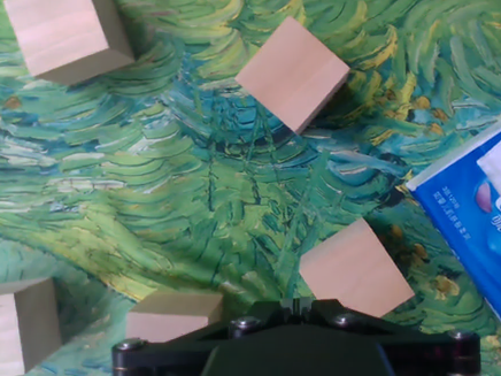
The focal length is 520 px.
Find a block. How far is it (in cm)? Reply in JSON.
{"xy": [293, 75], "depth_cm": 36.9}
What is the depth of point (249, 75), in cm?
36.9
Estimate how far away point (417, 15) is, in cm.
42.6
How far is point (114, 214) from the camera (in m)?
0.429
